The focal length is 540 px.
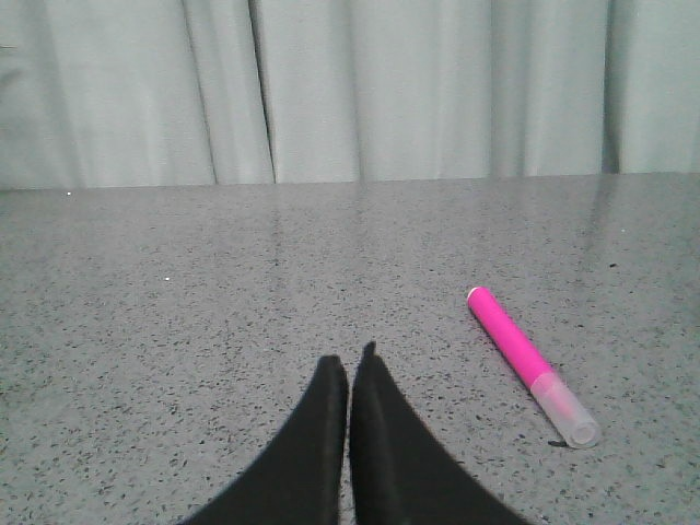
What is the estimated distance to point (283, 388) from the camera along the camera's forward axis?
0.275 m

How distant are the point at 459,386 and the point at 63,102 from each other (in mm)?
590

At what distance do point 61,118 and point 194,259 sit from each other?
0.339m

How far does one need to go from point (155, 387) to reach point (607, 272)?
1.020 ft

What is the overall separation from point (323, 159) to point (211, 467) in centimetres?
46.2

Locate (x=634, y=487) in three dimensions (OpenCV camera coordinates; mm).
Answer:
(110, 95, 210)

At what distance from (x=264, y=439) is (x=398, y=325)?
0.386ft

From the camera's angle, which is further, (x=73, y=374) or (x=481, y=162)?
(x=481, y=162)

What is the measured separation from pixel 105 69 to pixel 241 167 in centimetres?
18.8

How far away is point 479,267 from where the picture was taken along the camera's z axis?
0.407m

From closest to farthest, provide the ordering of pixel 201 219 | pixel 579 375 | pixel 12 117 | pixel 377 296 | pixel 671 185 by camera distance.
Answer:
pixel 579 375, pixel 377 296, pixel 201 219, pixel 671 185, pixel 12 117

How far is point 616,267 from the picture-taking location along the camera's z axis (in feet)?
1.309

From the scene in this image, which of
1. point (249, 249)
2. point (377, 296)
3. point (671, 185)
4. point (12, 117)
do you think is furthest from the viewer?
point (12, 117)

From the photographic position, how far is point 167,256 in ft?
1.470

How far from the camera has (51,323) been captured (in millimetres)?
350

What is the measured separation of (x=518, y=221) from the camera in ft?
1.643

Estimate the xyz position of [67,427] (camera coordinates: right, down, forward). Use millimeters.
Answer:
(-133, 87, 255)

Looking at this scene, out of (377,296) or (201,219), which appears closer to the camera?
(377,296)

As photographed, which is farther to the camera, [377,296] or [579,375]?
[377,296]

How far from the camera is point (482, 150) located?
64.3cm

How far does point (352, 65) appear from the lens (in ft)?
2.070

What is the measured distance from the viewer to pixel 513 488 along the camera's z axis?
0.212 meters

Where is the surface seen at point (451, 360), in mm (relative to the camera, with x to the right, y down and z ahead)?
(54, 65, 294)
